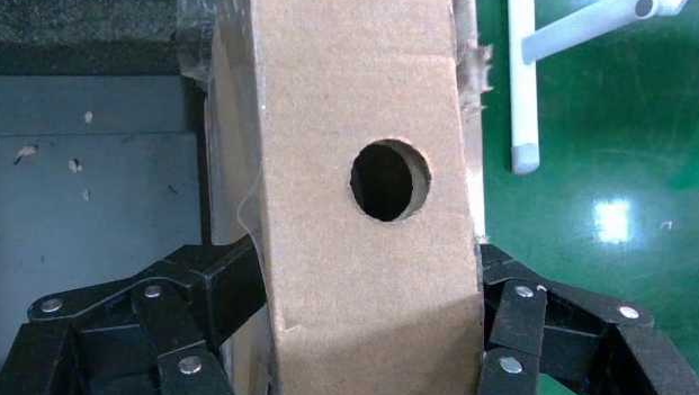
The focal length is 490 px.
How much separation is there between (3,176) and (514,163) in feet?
3.564

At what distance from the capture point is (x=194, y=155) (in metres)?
0.367

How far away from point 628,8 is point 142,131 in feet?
2.488

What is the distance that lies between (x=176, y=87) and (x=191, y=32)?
7.3 cm

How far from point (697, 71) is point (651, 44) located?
0.169 meters

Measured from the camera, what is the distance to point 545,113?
123.6 cm

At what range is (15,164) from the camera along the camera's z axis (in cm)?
33.0

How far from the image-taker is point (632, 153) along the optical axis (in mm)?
1326

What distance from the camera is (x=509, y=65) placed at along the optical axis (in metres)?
1.197

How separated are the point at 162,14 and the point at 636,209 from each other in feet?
4.523

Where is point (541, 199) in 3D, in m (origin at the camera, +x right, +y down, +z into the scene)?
(0.473, 0.006, 1.250)

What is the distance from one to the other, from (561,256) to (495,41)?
21.99 inches

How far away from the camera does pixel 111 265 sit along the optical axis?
0.351 meters

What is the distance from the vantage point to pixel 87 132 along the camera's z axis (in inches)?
12.94

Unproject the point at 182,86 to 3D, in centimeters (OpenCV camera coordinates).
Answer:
(-12.1, -8.0, 34.8)

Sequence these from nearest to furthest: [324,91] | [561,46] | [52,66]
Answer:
[324,91]
[52,66]
[561,46]

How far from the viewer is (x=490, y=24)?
118.3 centimetres

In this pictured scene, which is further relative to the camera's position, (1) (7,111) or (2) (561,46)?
(2) (561,46)

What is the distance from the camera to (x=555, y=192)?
1.261 m

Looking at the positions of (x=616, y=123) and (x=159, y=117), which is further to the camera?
(x=616, y=123)

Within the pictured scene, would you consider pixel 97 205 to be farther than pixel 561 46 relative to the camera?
No

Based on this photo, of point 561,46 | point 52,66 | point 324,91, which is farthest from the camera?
point 561,46

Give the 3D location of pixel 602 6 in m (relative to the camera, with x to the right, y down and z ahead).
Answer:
(0.429, -0.326, 0.870)
